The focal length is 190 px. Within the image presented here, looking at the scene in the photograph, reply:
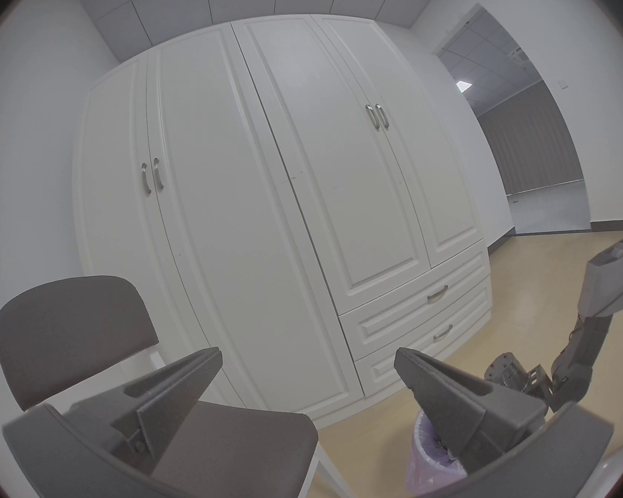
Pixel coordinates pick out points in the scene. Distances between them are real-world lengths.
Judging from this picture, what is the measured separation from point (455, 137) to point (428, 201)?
432 mm

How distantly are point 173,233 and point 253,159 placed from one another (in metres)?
0.32

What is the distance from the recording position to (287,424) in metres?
0.23

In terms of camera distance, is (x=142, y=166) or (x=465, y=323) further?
(x=465, y=323)

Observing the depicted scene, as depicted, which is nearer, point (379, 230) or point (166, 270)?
point (166, 270)

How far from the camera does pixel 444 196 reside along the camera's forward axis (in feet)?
2.20

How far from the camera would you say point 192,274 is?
1.602ft

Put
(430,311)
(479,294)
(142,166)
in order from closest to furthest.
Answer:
(142,166) < (430,311) < (479,294)

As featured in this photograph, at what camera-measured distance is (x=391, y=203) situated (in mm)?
617

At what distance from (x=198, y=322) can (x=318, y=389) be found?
1.476 feet

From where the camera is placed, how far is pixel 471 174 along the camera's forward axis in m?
0.72

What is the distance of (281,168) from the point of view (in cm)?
54.6

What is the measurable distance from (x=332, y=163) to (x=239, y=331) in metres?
0.59

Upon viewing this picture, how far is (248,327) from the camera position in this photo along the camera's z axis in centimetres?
51.7

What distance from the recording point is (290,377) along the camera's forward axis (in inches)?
21.09

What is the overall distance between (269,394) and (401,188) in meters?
0.84

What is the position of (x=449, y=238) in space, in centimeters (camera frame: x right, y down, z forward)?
(55.3, -4.6, 67.0)

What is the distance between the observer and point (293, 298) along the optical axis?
1.785 ft

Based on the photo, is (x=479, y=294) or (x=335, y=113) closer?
(x=335, y=113)

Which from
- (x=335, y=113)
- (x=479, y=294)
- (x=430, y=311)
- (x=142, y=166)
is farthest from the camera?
(x=479, y=294)

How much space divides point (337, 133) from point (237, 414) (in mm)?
798

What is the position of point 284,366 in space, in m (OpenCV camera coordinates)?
(-0.083, 0.367, 0.534)

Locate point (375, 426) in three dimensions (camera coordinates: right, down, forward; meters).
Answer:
(0.235, 0.632, 0.503)
